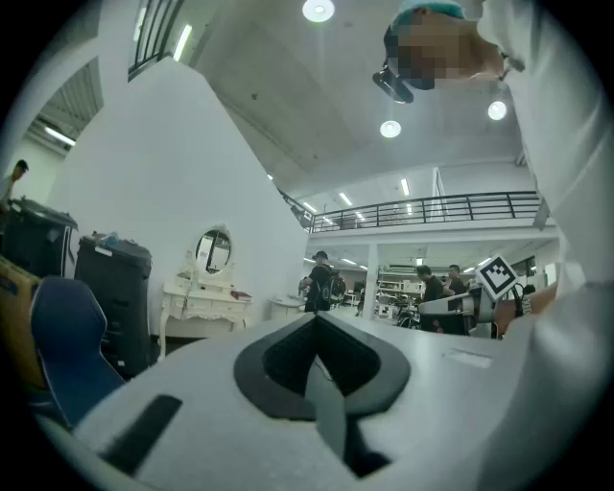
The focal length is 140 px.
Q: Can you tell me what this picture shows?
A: It is a fisheye view over a pale tabletop in a large white hall, with a black gripper in front, a person leaning in at the right, an ornate white dressing table with an oval mirror, and several people in the background.
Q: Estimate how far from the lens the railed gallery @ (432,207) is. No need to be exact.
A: 3.4m
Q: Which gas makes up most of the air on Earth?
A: Nitrogen
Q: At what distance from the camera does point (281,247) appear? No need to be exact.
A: 2.5m
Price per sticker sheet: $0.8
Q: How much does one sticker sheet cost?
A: $0.8
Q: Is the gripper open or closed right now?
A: Its black fingers appear to meet at the tips, so it looks closed.
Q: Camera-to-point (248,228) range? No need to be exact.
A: 2.0m
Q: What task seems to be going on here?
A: Someone seems to be working with a gripper at a table, but the exact task isn't clear.
